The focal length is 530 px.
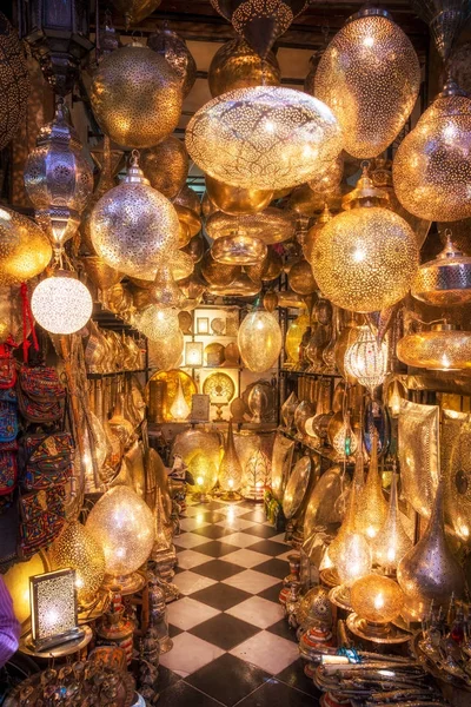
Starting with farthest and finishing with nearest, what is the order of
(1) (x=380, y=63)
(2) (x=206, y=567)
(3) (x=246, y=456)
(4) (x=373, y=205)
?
(3) (x=246, y=456)
(2) (x=206, y=567)
(4) (x=373, y=205)
(1) (x=380, y=63)

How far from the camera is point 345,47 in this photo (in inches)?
47.8

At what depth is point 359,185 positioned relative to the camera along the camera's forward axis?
1.46 m

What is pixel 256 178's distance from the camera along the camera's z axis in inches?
42.5

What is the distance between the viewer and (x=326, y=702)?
223cm

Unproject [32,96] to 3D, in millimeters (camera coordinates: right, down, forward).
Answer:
(-747, -946, 1936)

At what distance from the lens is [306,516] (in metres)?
3.68

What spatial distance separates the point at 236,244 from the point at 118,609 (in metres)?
1.63

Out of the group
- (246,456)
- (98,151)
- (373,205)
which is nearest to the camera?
(373,205)

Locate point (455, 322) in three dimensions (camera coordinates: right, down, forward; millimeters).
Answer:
(796, -113, 1907)

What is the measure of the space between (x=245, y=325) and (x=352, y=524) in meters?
1.35

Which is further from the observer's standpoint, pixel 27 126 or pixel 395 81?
pixel 27 126

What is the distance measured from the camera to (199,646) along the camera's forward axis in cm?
286

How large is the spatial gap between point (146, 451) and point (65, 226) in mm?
2662

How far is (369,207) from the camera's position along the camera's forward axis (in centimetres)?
132

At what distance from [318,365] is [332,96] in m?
2.66

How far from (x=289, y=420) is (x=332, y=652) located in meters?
2.46

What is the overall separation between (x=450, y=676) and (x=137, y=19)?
2.13 meters

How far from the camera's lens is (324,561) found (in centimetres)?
262

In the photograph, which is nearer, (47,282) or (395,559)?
(47,282)

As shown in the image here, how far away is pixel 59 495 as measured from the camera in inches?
65.9

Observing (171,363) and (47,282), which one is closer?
(47,282)

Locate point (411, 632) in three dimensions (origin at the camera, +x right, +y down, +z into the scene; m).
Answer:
(0.68, 1.08, 2.04)
